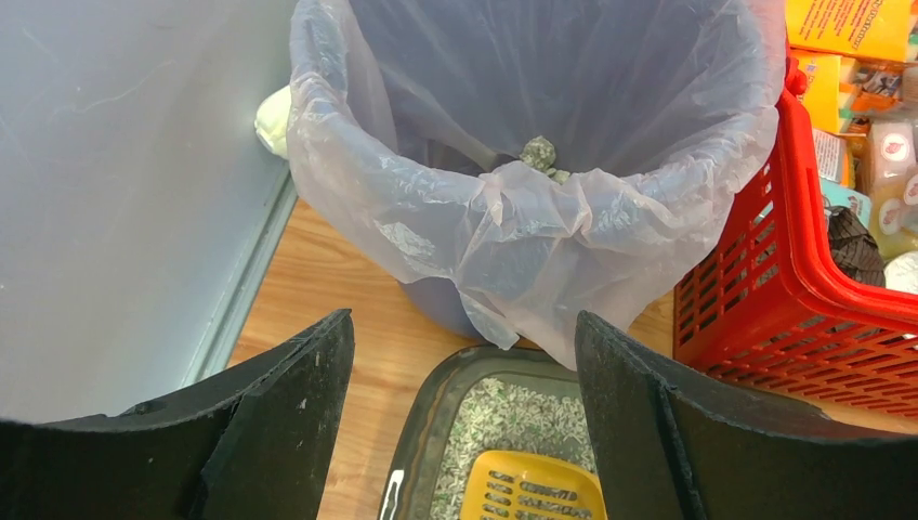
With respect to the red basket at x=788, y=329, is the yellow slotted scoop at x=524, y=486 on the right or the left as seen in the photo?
left

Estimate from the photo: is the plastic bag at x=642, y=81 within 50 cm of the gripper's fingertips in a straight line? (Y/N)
Y

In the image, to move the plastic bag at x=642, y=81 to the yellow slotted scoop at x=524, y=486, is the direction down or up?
down

